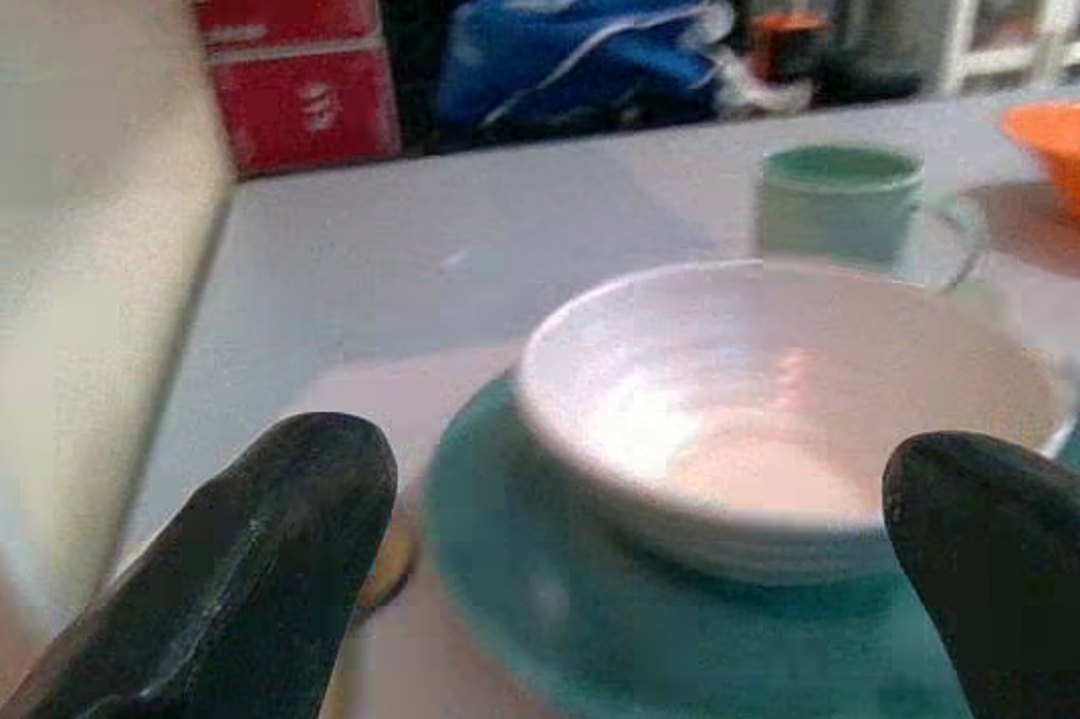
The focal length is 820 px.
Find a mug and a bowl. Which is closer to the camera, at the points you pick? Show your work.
Mug: pixel (844, 202), depth ≈ 37.2 cm
Bowl: pixel (727, 400), depth ≈ 30.4 cm
Comparison: 30.4 < 37.2
Closer to the camera: bowl
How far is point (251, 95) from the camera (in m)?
0.750
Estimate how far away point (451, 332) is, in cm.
44.7
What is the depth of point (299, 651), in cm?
7.7
